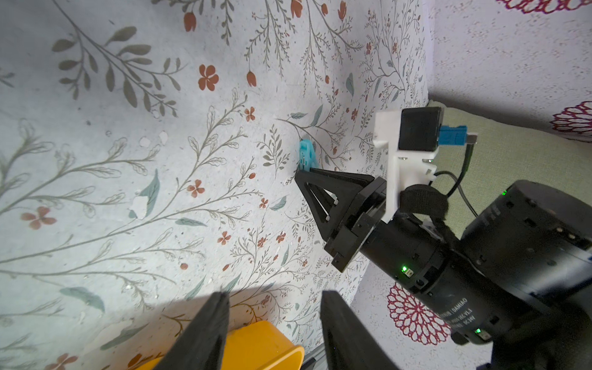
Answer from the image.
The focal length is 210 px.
[INFO] the box near 263,349 camera range: 24.5 cm
[INFO] pixel 253,187 or pixel 297,267 farther away: pixel 297,267
[INFO] pixel 360,128 depth value: 35.3 cm
